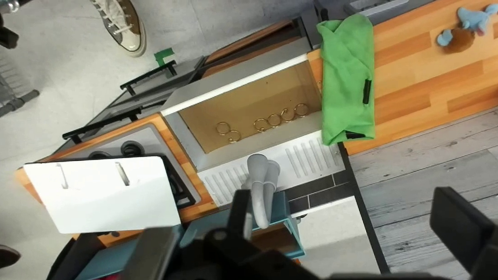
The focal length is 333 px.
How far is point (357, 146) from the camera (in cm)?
71.5
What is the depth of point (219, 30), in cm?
113.5
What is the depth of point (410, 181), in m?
0.58
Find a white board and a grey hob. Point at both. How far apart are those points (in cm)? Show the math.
White board: pixel (102, 195), depth ≈ 76.5 cm
Grey hob: pixel (156, 141), depth ≈ 72.2 cm
Offset in the image plane ≈ 18.5 cm
Depth offset = 76.5 - 72.2 = 4.3 cm
Distance = sqrt(offset in the image plane^2 + depth offset^2) = sqrt(18.5^2 + 4.3^2) = 19.0 cm
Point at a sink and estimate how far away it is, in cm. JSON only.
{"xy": [267, 141], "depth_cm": 79.0}
